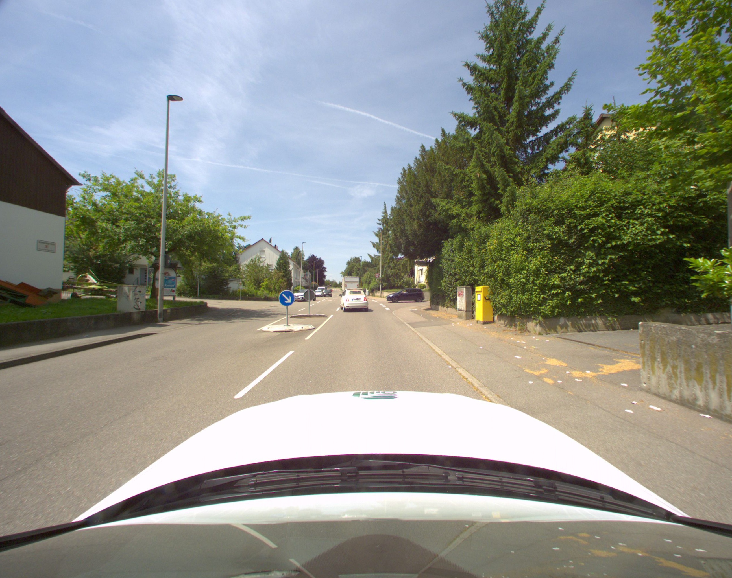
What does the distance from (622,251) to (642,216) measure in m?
0.93

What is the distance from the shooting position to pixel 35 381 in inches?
185

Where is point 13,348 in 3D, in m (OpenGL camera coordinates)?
(-8.73, -1.47, -6.69)

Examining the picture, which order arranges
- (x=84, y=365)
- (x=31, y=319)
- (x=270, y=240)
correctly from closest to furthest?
1. (x=84, y=365)
2. (x=31, y=319)
3. (x=270, y=240)

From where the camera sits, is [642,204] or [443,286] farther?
[443,286]

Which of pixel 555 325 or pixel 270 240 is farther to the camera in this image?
pixel 270 240

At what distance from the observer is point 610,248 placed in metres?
7.28

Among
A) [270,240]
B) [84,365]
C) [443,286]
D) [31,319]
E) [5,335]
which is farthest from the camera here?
[270,240]

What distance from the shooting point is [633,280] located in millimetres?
7255

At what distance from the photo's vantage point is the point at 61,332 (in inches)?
318

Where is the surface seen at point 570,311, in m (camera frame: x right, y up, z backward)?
(5.37, -0.65, -7.37)

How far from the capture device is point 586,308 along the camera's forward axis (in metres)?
7.34

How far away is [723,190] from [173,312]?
1723 centimetres

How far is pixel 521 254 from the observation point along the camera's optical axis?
772 cm

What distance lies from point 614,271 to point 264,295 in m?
31.9

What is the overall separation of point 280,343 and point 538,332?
7.09 meters

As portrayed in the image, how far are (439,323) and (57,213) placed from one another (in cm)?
1617

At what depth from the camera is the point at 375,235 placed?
4527 centimetres

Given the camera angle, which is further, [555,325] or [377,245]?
[377,245]

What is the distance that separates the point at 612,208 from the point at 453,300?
6831 mm

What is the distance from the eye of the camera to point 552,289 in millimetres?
7395

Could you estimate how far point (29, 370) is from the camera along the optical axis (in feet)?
17.8

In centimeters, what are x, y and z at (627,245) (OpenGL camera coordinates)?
(665, 106, -710)
